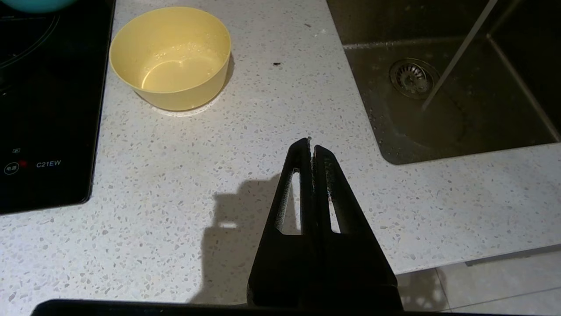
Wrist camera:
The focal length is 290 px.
What is the distance between the camera and the yellow bowl seen at x=171, y=57 (cm)?
Answer: 34.8 centimetres.
What distance separates pixel x=232, y=190 from the camera (cm)?
Answer: 28.5 centimetres.
Let me know the depth of pixel x=200, y=167. Measure in cm.
Answer: 29.3 centimetres.
Pixel x=450, y=64 or pixel x=490, y=204, farther from camera?
Answer: Pixel x=450, y=64.
